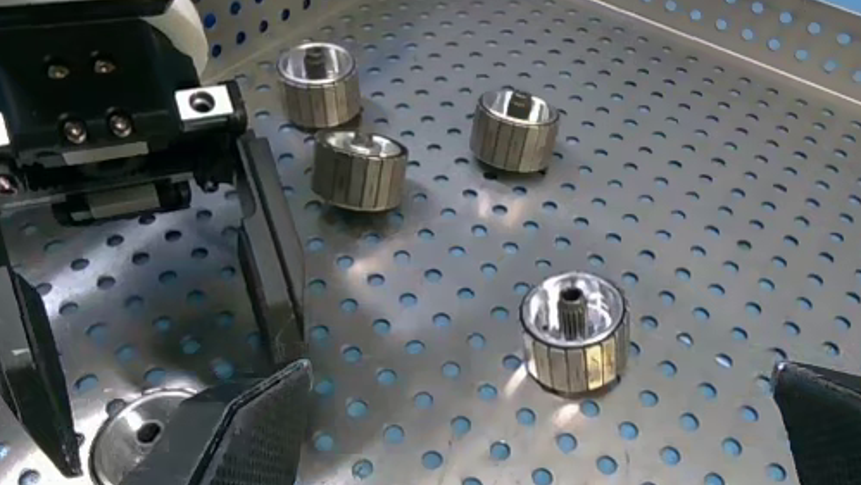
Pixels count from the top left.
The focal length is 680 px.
Jaw opening for the metal roller near x=513, y=138? Answer: About 1.4 inches.
